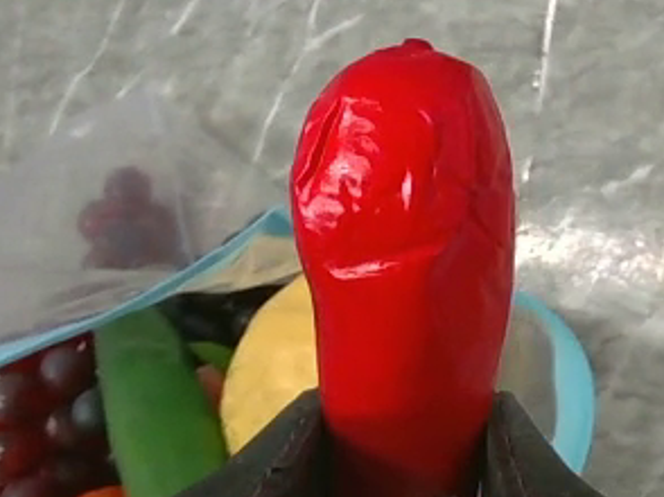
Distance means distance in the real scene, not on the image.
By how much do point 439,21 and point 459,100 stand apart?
0.242 metres

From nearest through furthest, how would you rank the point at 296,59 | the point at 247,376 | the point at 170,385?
the point at 247,376 → the point at 170,385 → the point at 296,59

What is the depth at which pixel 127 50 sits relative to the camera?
17.76 inches

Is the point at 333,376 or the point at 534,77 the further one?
the point at 534,77

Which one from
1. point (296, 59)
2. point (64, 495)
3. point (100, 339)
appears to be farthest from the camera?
point (296, 59)

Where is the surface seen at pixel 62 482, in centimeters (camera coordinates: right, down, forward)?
(-10.0, 8.8, 33.9)

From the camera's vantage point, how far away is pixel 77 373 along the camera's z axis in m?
0.350

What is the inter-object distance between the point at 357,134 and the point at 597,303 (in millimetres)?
199

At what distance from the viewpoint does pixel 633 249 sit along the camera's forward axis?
280 mm

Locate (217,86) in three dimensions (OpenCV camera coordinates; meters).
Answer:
(-0.050, -0.071, 0.409)

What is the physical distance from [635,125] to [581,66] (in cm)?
3.0

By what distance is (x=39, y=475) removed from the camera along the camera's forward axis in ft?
1.123

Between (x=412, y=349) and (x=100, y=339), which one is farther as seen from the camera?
(x=100, y=339)

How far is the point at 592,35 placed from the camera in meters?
0.299

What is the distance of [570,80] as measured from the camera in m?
0.302

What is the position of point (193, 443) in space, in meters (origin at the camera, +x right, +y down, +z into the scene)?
(-0.039, 0.056, 0.258)

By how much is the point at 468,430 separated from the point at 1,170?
0.435 meters

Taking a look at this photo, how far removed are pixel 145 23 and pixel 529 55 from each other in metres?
0.209

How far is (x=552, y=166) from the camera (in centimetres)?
30.2

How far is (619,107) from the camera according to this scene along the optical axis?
0.289 m

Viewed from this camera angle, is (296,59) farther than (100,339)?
Yes

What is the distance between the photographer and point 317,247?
113 millimetres

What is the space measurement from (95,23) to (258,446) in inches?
15.49
